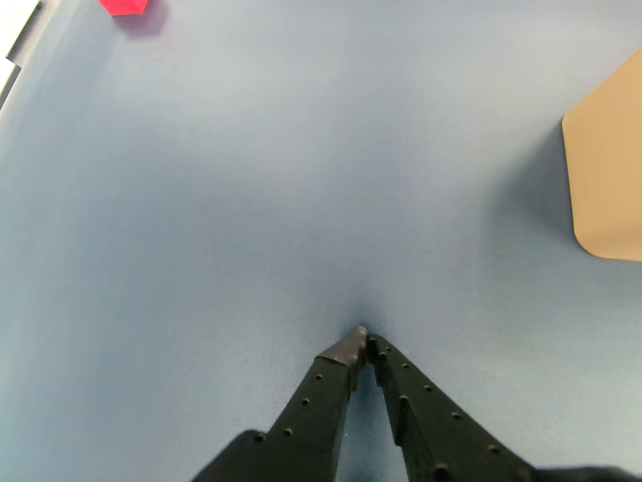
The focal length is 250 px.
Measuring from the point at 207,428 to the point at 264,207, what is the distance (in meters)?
0.12

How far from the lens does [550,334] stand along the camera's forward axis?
11.3 cm

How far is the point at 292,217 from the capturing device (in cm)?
14.3

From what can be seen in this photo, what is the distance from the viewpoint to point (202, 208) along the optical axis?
0.497 feet

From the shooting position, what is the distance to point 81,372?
0.14 meters

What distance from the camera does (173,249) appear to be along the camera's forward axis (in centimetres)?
14.8

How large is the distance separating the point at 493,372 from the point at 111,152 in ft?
0.85

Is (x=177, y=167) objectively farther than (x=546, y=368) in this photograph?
Yes

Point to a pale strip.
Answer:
[20,34]

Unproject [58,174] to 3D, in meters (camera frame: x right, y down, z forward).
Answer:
(-0.180, -0.047, 0.172)

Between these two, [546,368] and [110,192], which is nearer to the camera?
[546,368]

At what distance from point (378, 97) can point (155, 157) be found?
149mm

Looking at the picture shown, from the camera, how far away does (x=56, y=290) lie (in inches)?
6.03

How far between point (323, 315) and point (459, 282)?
0.232 feet

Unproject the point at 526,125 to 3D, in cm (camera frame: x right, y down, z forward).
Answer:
(11.9, -6.5, 13.7)

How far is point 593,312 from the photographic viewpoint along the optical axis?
0.371 feet

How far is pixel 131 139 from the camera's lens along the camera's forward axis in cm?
17.0
